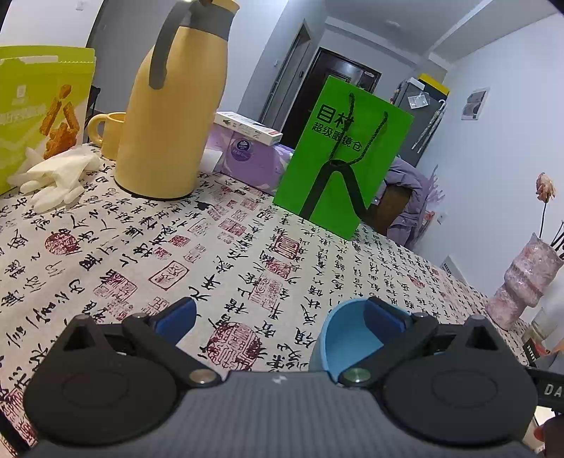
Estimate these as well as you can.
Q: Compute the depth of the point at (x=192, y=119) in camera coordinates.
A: 13.0 inches
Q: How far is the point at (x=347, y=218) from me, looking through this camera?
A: 19.9 inches
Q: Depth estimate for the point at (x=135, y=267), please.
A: 9.5 inches
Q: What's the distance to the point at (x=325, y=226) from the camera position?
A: 20.5 inches
